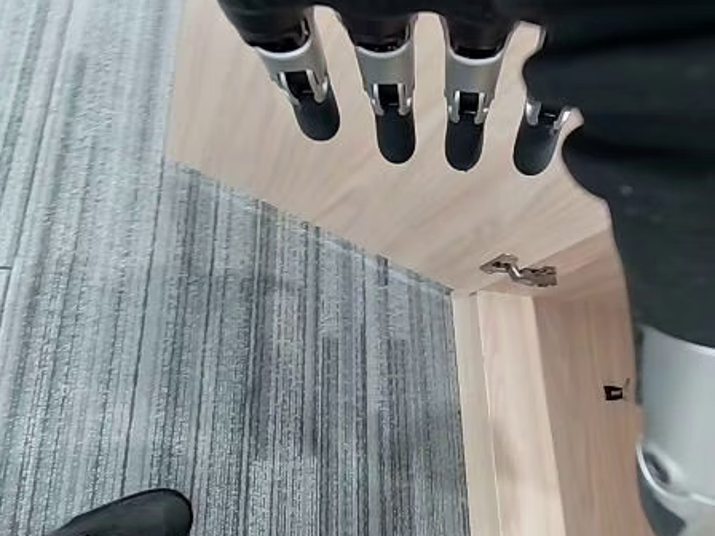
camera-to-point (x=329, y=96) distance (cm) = 16.7
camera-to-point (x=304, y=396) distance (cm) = 59.6
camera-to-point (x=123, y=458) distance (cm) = 51.2
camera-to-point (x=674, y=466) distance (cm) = 7.6
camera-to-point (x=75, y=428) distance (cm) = 50.7
